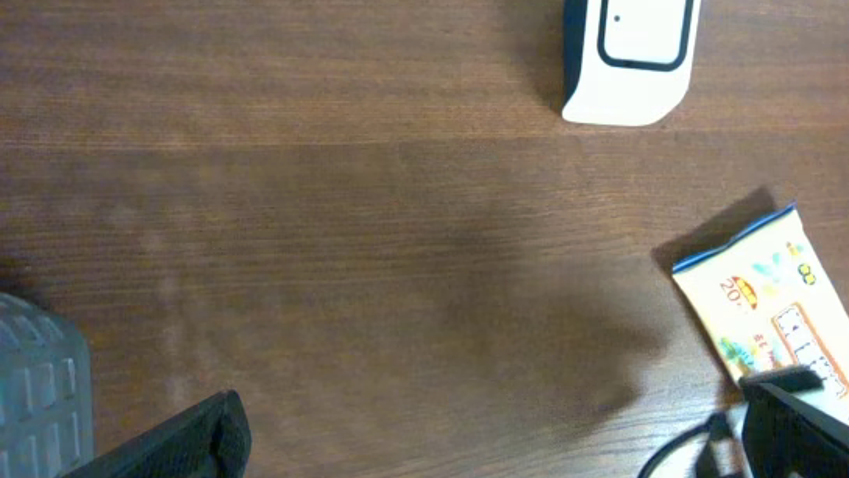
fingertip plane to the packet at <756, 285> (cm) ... 30.5
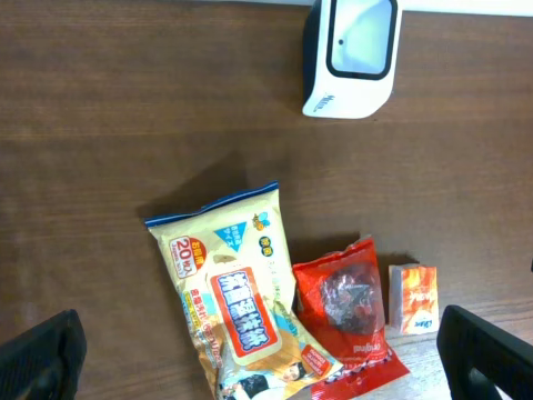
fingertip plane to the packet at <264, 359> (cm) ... 16.8
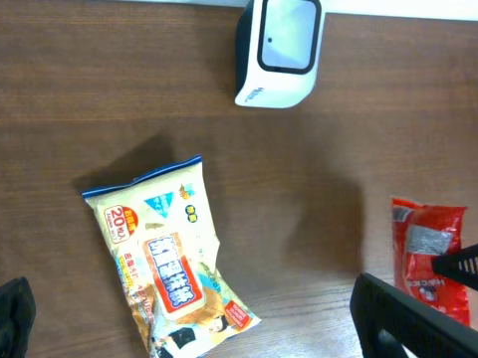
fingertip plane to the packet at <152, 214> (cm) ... 23.2
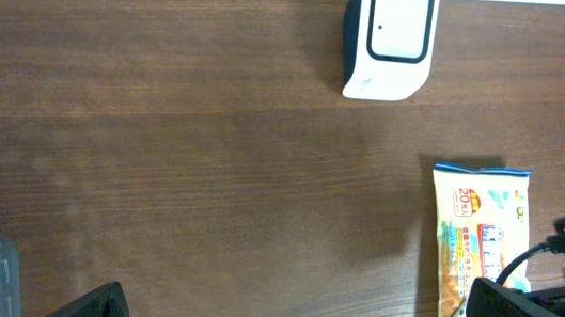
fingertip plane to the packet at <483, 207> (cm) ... 30.7
